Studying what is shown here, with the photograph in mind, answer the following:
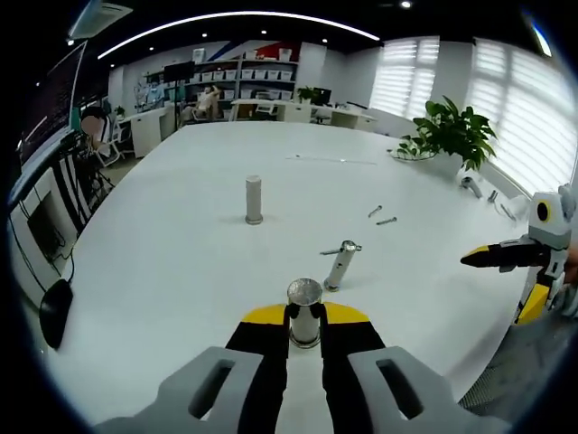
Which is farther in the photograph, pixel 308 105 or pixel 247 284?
pixel 308 105

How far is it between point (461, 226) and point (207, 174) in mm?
591

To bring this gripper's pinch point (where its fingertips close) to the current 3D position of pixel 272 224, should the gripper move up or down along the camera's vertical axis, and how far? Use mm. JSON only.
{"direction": "up", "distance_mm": 53}

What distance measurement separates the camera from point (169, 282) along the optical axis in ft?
0.535

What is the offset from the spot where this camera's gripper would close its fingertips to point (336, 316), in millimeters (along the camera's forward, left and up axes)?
(-29, -14, 10)

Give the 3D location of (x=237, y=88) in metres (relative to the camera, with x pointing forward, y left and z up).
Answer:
(3.676, 1.566, 3.245)

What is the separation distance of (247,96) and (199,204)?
4886 mm

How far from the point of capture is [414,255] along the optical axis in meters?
0.247

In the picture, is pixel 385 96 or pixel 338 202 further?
pixel 385 96

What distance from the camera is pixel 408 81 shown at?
2.227m

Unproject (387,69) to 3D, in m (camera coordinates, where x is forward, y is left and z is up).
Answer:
(2.577, -1.687, 2.965)

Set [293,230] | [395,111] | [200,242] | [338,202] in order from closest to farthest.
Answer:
[200,242]
[293,230]
[338,202]
[395,111]

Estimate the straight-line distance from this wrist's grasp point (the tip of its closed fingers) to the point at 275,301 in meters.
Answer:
0.068

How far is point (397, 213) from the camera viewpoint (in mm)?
335

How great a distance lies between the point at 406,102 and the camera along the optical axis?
242.8cm

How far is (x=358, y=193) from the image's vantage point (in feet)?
1.212

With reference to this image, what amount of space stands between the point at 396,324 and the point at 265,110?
4540 millimetres

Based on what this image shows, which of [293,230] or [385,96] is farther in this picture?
[385,96]

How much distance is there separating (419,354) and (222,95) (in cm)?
528.7

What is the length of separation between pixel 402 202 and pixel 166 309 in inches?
17.31

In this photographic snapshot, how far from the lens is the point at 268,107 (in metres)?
3.713

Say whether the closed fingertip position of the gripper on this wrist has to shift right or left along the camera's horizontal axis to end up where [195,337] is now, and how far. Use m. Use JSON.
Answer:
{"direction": "left", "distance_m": 0.098}

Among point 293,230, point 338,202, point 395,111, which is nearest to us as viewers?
point 293,230

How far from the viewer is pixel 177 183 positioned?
1.058 feet

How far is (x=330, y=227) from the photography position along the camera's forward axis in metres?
0.275

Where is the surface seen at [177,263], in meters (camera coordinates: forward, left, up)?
(0.185, 0.145, -0.050)

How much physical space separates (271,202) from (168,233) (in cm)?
16.9
